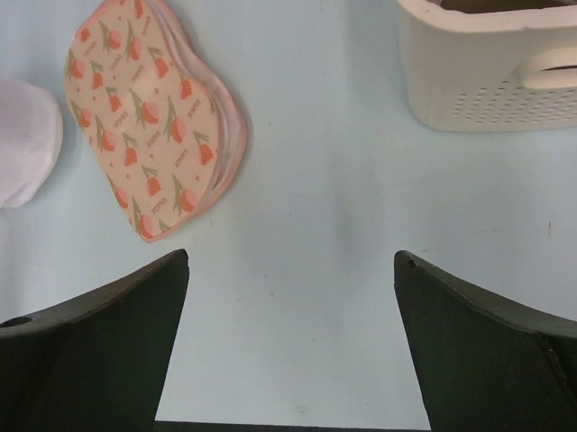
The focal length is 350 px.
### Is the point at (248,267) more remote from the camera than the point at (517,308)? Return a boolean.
true

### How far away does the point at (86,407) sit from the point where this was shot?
The depth of the point at (86,407) is 78 mm.

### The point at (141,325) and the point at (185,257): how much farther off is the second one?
Subtracting the depth of the point at (141,325) from that of the point at (185,257) gives 45 mm.

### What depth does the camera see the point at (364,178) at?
Looking through the camera, the point at (364,178) is about 364 mm away.

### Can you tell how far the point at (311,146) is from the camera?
From the lens, the point at (311,146) is about 387 mm away.

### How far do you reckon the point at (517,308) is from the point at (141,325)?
From the point at (517,308) to the point at (141,325) it is 102 mm.

